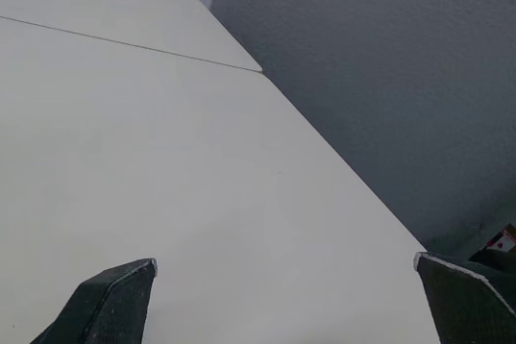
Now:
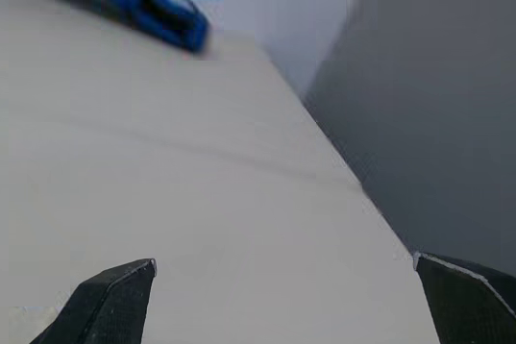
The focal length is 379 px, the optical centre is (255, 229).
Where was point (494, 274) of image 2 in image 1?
on the gripper
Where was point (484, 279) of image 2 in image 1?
on the gripper
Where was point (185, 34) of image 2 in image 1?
out of view
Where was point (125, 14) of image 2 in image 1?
out of view
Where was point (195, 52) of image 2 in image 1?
out of view
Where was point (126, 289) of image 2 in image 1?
on the gripper
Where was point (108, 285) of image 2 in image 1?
on the gripper
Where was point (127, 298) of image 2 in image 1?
on the gripper
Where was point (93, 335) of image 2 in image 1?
on the gripper
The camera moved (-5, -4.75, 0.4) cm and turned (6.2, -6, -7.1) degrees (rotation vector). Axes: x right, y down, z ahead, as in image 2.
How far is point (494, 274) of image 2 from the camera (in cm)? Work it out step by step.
In image 1: it moves with the camera, so can't triangulate
Depth by eye: about 7.4 cm
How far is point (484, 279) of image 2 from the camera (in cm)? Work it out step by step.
In image 1: it moves with the camera, so can't triangulate
Depth by eye: about 7.3 cm
